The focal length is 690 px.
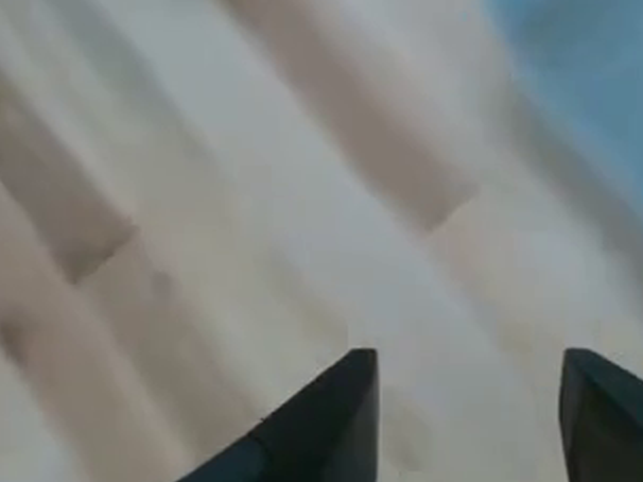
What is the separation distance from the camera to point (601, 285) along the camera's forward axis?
0.827 feet

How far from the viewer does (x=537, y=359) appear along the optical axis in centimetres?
25.5

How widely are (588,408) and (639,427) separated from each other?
0.51 inches

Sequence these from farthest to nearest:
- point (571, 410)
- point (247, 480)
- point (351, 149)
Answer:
1. point (351, 149)
2. point (571, 410)
3. point (247, 480)

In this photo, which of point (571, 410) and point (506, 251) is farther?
point (506, 251)

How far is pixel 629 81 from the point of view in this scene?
0.26 m

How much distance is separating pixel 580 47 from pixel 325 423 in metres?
0.24

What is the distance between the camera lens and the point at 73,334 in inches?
12.33

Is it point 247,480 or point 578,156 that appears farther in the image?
point 578,156

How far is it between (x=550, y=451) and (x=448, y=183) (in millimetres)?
111

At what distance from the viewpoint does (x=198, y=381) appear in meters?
0.29

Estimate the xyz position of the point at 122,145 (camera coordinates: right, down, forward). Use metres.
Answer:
(-0.088, -0.042, 0.322)

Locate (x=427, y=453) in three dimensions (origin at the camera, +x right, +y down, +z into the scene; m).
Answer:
(0.041, 0.082, 0.261)

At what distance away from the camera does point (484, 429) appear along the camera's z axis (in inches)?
10.08

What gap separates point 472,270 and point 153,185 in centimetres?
14.4

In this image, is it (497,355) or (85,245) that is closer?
(497,355)

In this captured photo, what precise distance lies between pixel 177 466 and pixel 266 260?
92mm

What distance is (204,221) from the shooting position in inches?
11.97

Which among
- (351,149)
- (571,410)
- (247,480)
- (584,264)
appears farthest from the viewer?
(351,149)

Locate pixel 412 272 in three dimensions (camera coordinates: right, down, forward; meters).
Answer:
(0.037, 0.013, 0.274)

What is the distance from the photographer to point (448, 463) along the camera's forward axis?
25.8 cm

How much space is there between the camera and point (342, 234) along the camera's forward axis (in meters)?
0.28

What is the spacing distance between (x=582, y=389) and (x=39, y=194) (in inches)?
11.53
